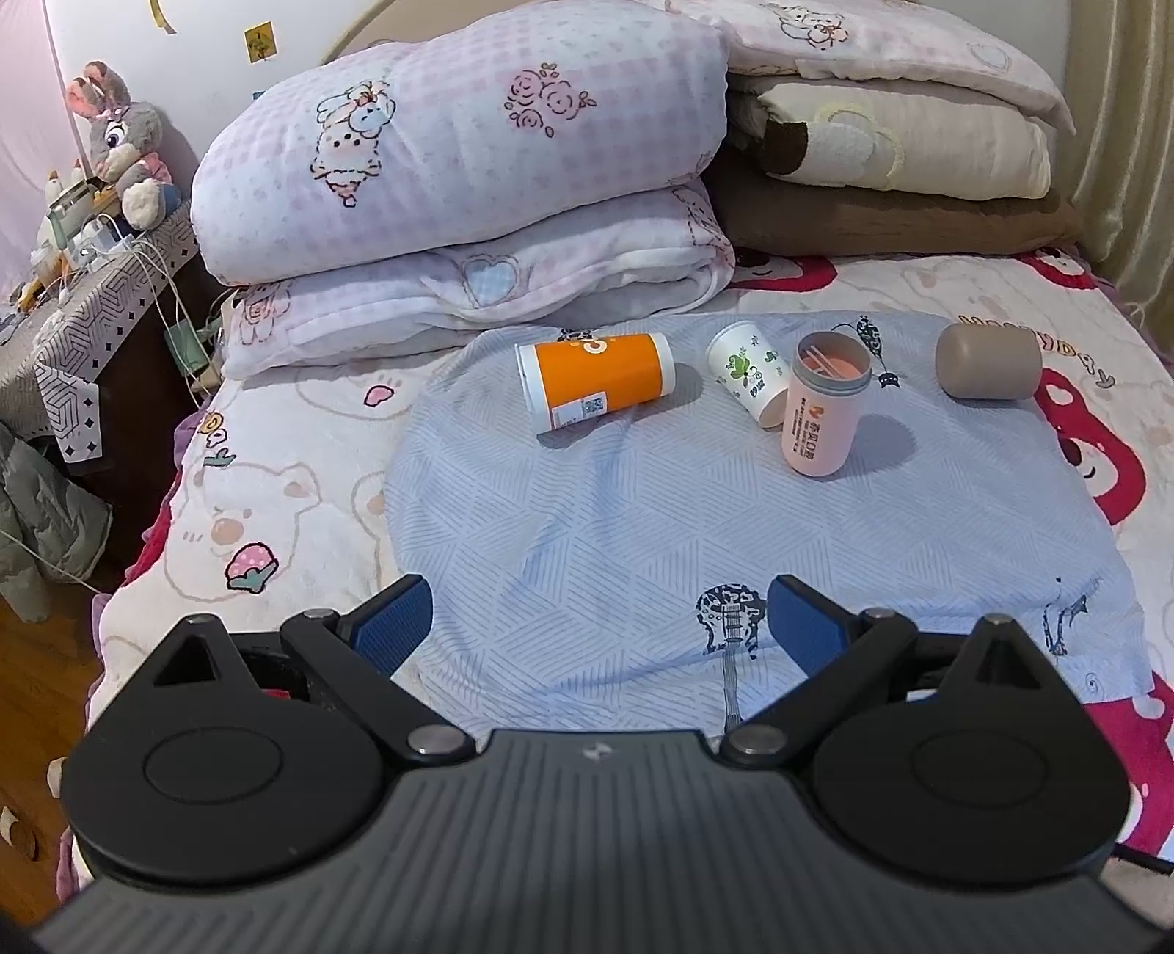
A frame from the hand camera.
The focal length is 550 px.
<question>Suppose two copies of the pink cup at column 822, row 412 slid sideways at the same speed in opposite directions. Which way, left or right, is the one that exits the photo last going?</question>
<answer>left</answer>
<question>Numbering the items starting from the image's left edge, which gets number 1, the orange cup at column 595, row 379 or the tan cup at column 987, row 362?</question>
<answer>the orange cup</answer>
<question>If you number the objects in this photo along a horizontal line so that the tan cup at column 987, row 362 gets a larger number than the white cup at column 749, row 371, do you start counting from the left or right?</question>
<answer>left</answer>
